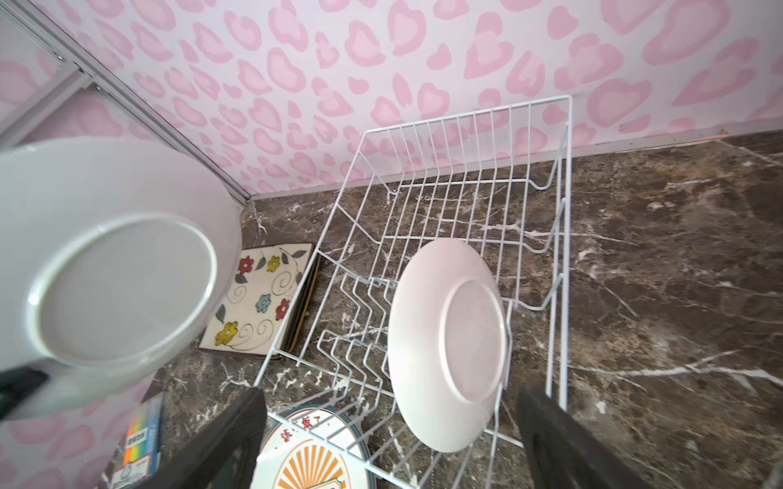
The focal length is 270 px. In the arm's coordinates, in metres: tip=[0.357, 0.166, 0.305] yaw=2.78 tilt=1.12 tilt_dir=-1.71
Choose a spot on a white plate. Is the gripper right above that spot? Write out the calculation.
White plate: at (447, 327)
Spot straight below the gripper: (484, 430)
Error right in the image: about -0.005 m
Error up in the image: about 0.071 m
Image right, in the arm's axes = (cos(yaw), sin(yaw)) = (cos(2.78), sin(2.78)) = (-0.935, 0.354)
Image up, in the arm's axes = (-sin(yaw), cos(yaw)) = (-0.354, -0.935)
Move = error right * image right + error up * image up = -0.005 * (-0.935, 0.354) + 0.071 * (-0.354, -0.935) = (-0.020, -0.068) m
New position = tip + move = (0.357, 0.166) + (-0.020, -0.068) = (0.337, 0.098) m
Length of the move = sqrt((-0.020)^2 + (-0.068)^2) = 0.071 m
Lined up (within 0.02 m)? 0.071 >= 0.02, so no
